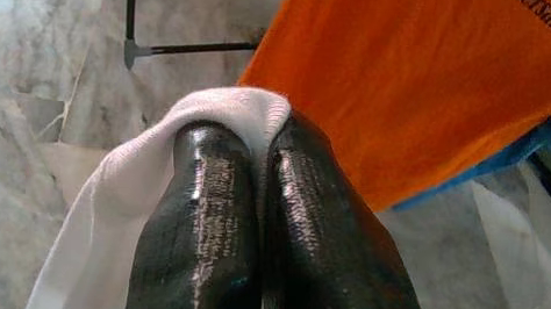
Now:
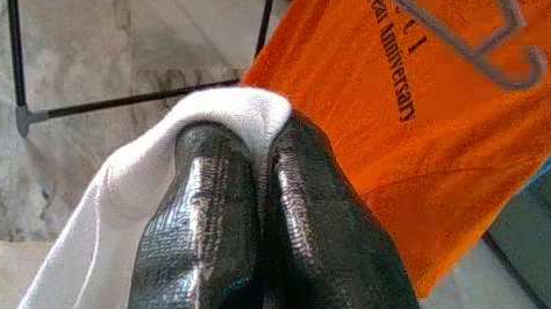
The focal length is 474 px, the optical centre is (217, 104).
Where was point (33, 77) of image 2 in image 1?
[138, 20]
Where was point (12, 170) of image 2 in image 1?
[117, 95]
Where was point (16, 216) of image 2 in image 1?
[119, 132]
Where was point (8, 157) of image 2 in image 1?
[115, 84]
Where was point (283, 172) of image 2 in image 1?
on the gripper
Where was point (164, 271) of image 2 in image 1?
on the gripper
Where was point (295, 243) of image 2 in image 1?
on the gripper
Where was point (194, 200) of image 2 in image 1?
on the gripper
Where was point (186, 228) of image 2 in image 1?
on the gripper
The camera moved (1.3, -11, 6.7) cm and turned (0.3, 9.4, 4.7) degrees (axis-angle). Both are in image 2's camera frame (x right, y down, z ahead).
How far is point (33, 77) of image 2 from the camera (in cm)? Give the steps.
In image 1: (138, 20)
Lens distortion: small
With the camera's turn undone = (138, 20) rotated by (-0.3, -9.4, -4.7) degrees = (48, 29)
Shift in y = 29 - 77 = -48 px
Pixels from centre = 29 - 104 = -75 px
Depth = (focal length * move down - pixels from centre * move ahead) / shift = (474 * (-11) - (-75) * 6.7) / (-48) = (-5214 - (-502.5)) / (-48) = -4711.5 / (-48) = 98.2 cm
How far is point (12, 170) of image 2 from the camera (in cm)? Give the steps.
In image 1: (117, 95)
Lens distortion: small
With the camera's turn undone = (117, 95) rotated by (-0.3, -9.4, -4.7) degrees = (32, 109)
Shift in y = 109 - 170 = -61 px
Pixels from centre = 109 - 104 = 5 px
Depth = (focal length * move down - pixels from centre * move ahead) / shift = (474 * (-11) - 5 * 6.7) / (-61) = (-5214 - 33.5) / (-61) = -5247.5 / (-61) = 86.0 cm
